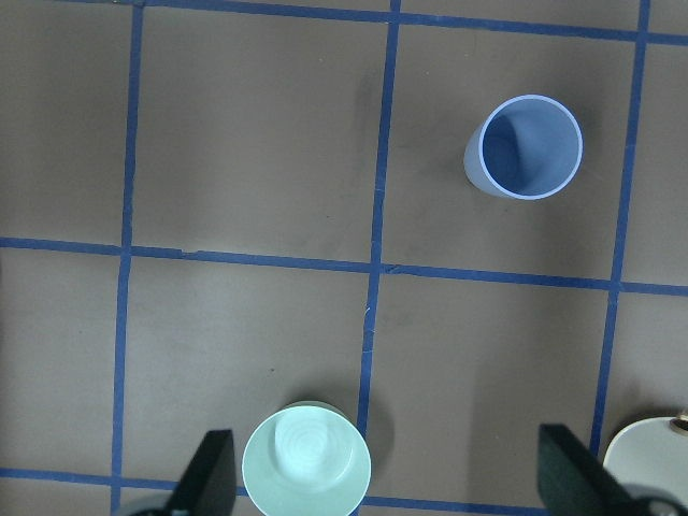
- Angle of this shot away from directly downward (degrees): 5
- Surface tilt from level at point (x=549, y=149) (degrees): 84
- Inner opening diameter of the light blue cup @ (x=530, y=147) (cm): 7.2
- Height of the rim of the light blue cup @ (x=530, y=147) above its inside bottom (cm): 10.3
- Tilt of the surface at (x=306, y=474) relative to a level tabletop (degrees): 5
